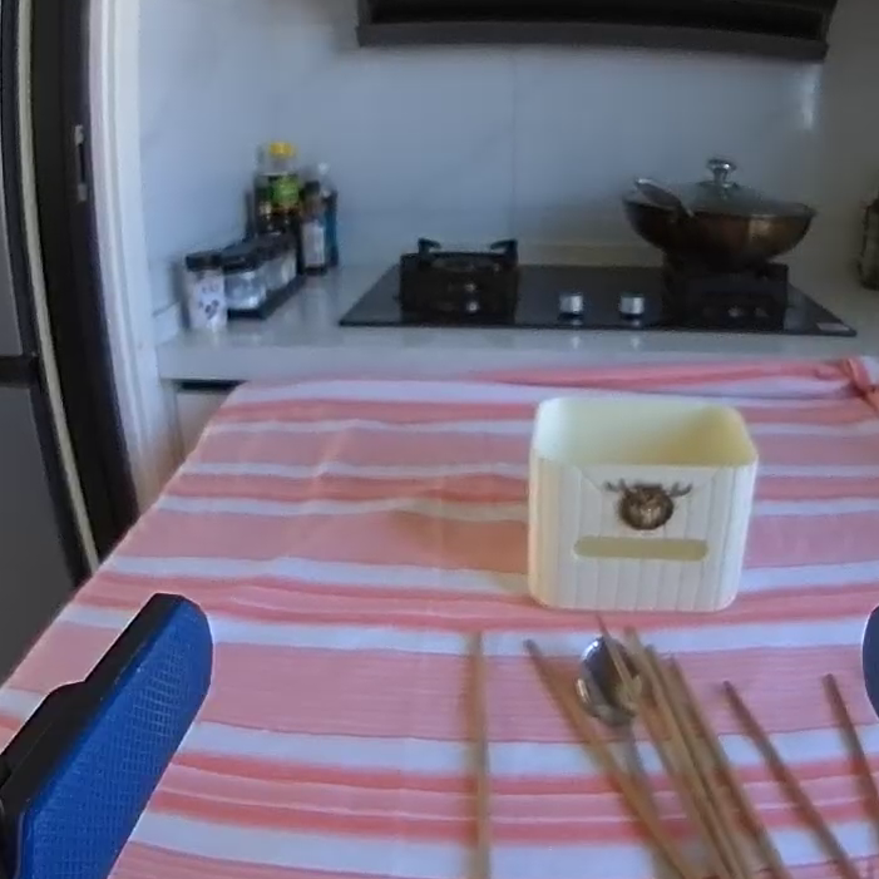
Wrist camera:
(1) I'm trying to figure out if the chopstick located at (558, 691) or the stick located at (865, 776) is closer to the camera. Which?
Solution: the stick
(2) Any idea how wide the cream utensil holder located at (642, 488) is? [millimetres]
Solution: about 154 millimetres
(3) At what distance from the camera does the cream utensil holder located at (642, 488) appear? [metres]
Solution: about 0.516 metres
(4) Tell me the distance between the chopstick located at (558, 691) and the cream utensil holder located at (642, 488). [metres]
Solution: about 0.147 metres
